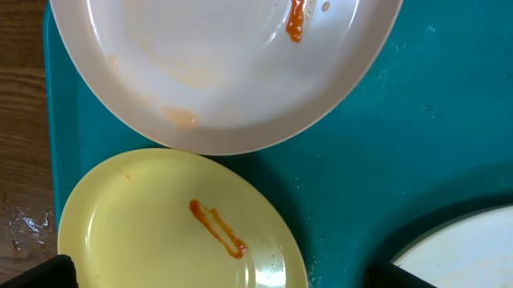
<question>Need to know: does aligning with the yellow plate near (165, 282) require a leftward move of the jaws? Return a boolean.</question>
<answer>true</answer>
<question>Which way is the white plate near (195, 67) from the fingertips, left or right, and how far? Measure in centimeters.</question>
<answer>1.5 cm left, approximately.</answer>
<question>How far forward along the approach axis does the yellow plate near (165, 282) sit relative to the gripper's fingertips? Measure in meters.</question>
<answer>About 0.096 m.</answer>
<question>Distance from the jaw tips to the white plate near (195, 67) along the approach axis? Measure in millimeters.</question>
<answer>123 mm more.</answer>
